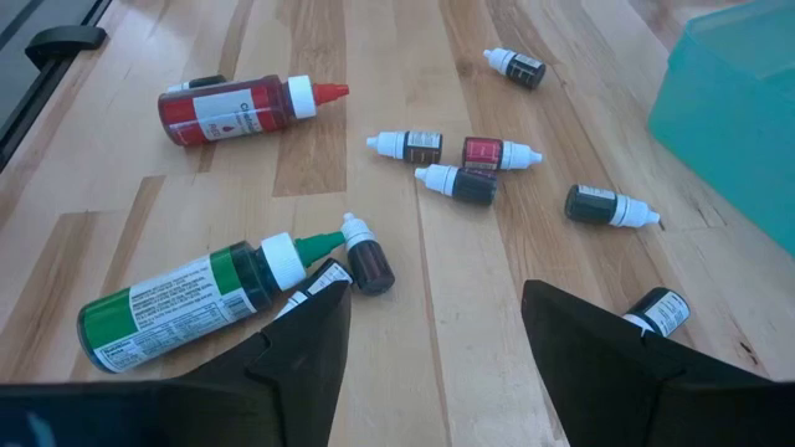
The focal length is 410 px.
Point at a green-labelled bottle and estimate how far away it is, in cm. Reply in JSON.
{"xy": [158, 314], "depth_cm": 17.5}
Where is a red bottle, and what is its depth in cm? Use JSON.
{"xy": [214, 112], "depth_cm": 25.7}
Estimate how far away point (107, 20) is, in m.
0.378
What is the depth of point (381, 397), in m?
0.182
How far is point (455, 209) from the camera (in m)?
0.242
